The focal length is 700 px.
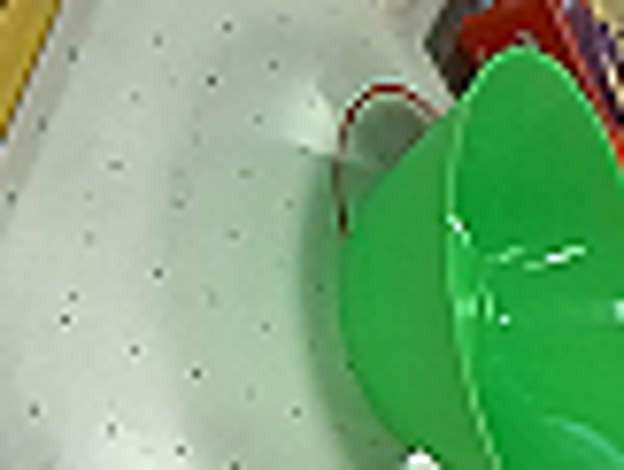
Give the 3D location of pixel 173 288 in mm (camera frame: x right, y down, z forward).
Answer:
(-46, 18, 235)

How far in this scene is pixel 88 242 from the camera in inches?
8.46

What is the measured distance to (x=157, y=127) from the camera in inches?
9.50

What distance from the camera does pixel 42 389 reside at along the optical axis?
0.647ft

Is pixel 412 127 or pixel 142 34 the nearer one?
pixel 142 34

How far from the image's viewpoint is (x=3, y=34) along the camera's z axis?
18.5 cm

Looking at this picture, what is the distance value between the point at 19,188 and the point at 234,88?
9.8cm

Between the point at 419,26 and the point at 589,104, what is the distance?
0.345ft

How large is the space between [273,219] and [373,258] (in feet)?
0.142

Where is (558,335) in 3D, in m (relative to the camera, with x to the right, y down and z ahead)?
(0.132, 0.054, 0.370)

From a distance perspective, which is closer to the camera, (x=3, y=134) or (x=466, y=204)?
(x=3, y=134)

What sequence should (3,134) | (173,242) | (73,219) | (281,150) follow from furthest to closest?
(281,150), (173,242), (73,219), (3,134)

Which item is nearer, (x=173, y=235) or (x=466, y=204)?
(x=173, y=235)

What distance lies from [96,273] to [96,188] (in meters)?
0.027

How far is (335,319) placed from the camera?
0.293 metres

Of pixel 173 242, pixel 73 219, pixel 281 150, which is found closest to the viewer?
pixel 73 219

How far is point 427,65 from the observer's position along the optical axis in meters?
0.388

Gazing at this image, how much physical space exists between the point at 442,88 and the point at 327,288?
6.42 inches

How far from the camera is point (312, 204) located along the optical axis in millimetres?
295

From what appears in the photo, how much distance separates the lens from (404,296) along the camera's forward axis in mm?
241

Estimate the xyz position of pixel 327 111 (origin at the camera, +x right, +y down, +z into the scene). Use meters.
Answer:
(0.007, -0.055, 0.313)

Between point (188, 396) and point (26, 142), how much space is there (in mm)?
94

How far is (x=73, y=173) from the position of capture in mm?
215
